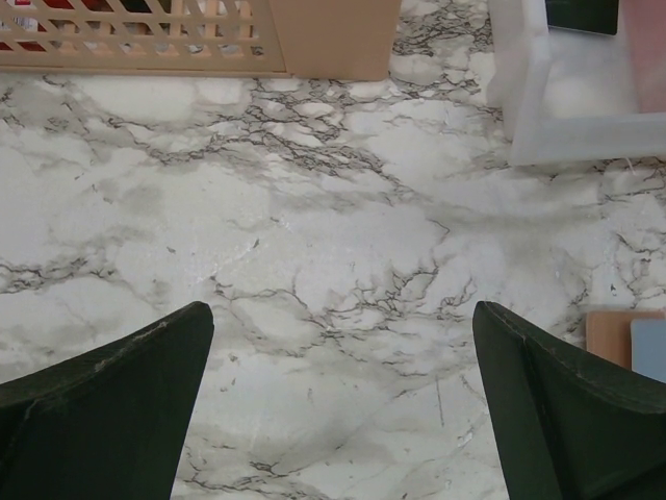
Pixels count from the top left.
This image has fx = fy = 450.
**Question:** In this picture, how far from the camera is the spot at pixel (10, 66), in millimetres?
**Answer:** 317 millimetres or so.

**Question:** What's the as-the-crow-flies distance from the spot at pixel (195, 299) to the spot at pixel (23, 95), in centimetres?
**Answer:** Roughly 18.3 centimetres.

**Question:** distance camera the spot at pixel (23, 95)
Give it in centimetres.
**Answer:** It's about 31.9 centimetres away.

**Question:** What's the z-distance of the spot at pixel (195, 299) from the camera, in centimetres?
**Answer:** The spot at pixel (195, 299) sits about 29.8 centimetres away.

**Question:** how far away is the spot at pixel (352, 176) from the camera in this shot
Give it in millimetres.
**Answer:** 305 millimetres, roughly.

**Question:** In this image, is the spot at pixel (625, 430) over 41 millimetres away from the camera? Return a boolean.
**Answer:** true

